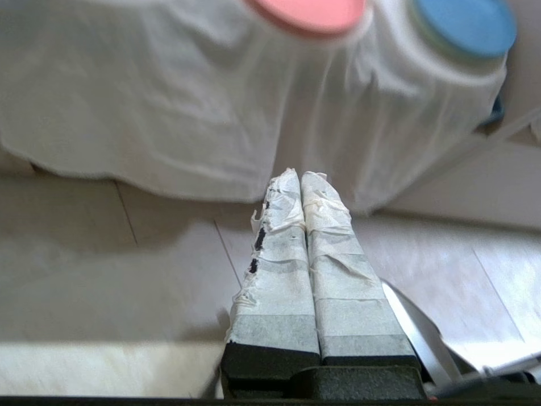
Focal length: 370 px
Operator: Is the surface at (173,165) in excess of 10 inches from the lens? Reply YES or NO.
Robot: YES.
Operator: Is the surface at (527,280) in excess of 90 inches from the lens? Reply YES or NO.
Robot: NO.
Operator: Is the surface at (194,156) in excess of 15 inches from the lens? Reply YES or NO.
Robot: YES.
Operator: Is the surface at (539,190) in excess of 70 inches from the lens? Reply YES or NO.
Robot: NO.
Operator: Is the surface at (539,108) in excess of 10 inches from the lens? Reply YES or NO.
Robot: YES.
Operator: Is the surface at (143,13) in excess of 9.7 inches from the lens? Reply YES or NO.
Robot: YES.
